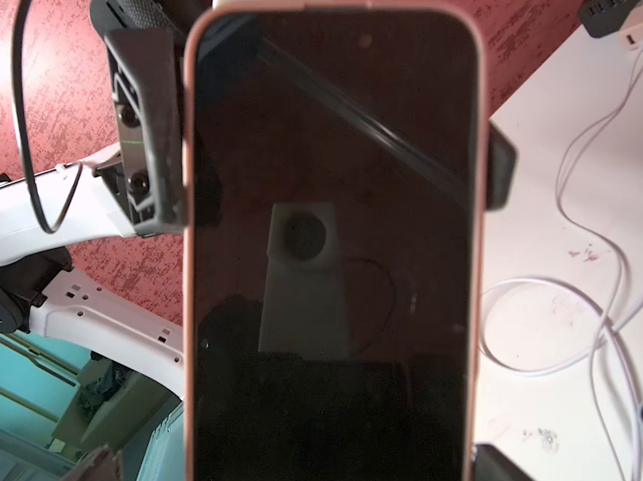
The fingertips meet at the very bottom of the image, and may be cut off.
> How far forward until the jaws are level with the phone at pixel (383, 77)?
1.1 in
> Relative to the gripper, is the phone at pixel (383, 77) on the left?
no
